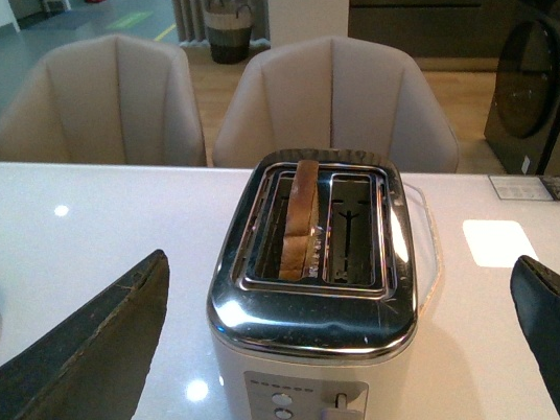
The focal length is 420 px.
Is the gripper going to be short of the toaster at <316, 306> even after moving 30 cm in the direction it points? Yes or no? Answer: No
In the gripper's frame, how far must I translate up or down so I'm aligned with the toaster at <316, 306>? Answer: 15.4 cm down
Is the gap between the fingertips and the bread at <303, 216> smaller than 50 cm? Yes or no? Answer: Yes
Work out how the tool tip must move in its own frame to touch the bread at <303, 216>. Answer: 1.0 cm left, 12.3 cm down, 19.0 cm forward
